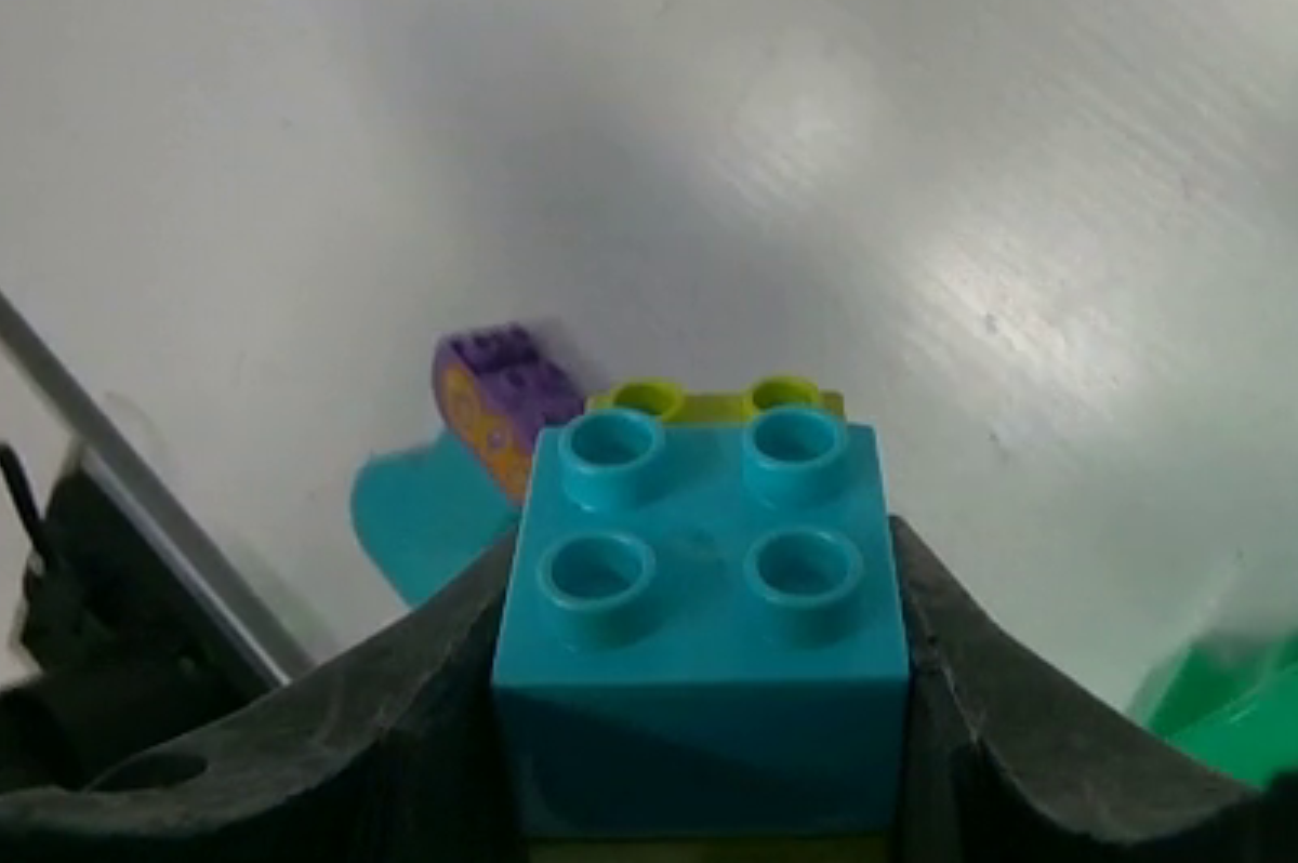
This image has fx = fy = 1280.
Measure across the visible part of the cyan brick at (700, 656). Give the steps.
Actual span ≈ 3.9 cm
Edges: (698, 427), (702, 836)
Span in the image = √((702 - 698)² + (836 - 427)²) = 409 px
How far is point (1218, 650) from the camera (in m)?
0.29
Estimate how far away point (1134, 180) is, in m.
0.29
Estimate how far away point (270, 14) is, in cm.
41.6
